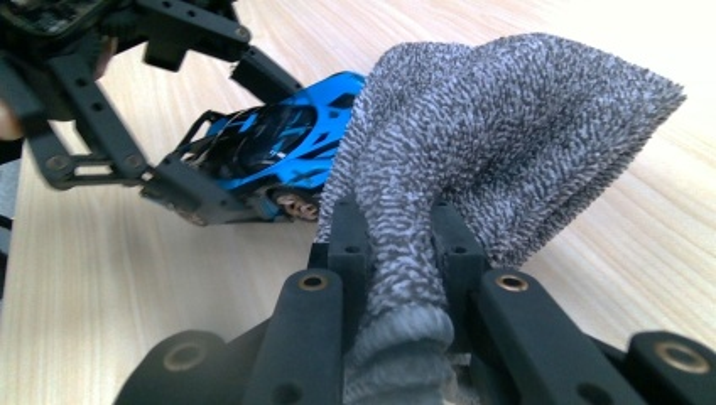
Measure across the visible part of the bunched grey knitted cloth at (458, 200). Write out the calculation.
Actual size ≈ 7.2 cm
Endpoints: (353, 116), (528, 257)
Size in pixels = √((528 − 353)² + (257 − 116)²) = 225 px
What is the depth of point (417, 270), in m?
0.077
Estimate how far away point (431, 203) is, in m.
0.096
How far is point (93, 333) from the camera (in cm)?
21.3
